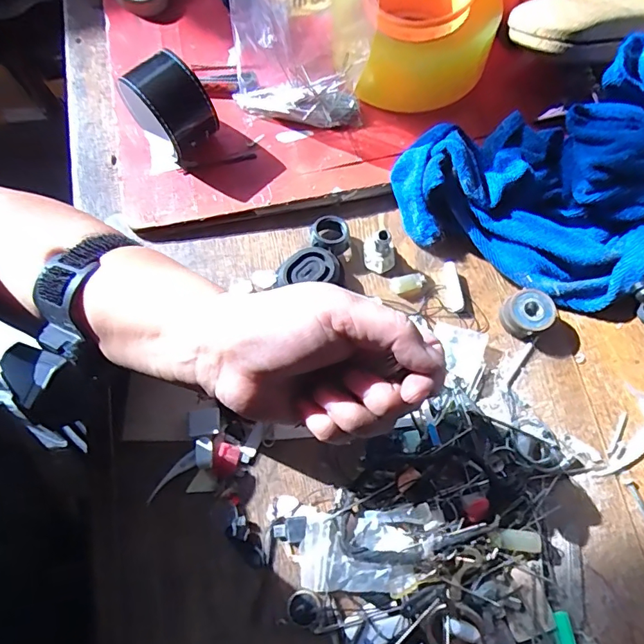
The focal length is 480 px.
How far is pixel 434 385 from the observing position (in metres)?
0.219

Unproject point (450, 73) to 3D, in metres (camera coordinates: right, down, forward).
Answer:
(0.096, -0.185, 0.356)

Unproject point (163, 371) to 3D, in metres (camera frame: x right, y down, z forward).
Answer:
(-0.081, 0.025, 0.243)

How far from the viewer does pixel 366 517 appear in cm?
28.1

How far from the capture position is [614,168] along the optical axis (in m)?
0.305

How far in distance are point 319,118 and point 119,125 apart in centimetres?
16.1

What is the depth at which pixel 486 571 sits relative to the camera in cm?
27.0

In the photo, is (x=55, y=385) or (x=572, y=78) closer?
(x=55, y=385)

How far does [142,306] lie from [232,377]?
0.063 m

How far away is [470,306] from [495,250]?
4.2 cm

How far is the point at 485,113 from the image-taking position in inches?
16.00

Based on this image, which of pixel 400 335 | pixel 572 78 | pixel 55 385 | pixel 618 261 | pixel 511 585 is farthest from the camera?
pixel 572 78

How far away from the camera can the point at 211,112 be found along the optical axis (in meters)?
0.344

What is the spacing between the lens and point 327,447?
0.972 feet

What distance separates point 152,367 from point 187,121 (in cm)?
19.7

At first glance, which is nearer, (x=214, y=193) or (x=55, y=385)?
(x=55, y=385)

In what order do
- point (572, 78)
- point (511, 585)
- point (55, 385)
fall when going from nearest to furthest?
point (55, 385)
point (511, 585)
point (572, 78)

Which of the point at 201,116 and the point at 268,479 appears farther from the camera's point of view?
the point at 201,116

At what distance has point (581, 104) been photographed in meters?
0.323

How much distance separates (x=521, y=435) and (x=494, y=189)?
161 mm

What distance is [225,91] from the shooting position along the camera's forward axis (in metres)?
0.382

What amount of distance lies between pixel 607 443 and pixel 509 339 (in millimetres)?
86

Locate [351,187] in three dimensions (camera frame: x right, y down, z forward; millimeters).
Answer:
(22, -98, 349)
